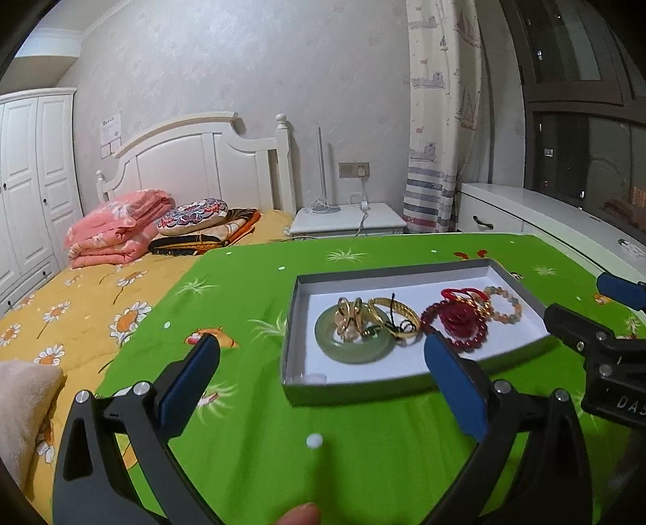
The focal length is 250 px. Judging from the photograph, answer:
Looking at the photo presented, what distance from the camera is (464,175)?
2.787 ft

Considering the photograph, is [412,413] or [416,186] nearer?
[412,413]

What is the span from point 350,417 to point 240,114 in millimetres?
1511

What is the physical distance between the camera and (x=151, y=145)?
119.2 cm

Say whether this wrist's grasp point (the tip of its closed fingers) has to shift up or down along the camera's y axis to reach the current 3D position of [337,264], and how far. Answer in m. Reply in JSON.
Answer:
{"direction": "up", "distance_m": 0.037}

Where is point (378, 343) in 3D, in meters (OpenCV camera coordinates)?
(0.053, 0.072, 0.220)

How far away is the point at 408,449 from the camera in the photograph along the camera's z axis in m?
0.138

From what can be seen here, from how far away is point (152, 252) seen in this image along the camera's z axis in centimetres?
103.8

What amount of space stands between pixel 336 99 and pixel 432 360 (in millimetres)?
1433

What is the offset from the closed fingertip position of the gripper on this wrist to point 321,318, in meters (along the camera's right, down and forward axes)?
(0.000, 0.020, 0.125)

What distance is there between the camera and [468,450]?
12.3 centimetres

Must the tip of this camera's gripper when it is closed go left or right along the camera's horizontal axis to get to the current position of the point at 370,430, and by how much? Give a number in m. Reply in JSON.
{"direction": "right", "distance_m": 0.037}

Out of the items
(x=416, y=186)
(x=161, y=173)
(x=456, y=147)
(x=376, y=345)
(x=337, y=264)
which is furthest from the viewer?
(x=161, y=173)

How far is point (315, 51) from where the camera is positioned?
103.0cm

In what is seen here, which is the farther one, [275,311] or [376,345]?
[275,311]

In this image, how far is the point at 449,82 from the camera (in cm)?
68.1

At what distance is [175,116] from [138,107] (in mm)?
381

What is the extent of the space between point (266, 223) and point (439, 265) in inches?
40.31

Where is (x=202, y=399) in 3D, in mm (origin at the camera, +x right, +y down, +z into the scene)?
(-110, 123, 186)

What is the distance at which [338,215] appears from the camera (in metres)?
1.230

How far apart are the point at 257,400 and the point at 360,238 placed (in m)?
0.378

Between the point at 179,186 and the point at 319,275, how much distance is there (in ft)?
4.743

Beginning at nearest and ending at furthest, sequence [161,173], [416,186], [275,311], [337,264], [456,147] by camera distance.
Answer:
[275,311], [337,264], [456,147], [416,186], [161,173]

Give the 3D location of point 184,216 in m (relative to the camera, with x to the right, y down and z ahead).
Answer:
(-0.621, -0.221, 0.989)

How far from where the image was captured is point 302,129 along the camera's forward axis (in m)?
1.241

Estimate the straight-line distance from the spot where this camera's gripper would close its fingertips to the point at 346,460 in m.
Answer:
0.106

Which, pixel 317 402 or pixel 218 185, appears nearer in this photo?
pixel 317 402
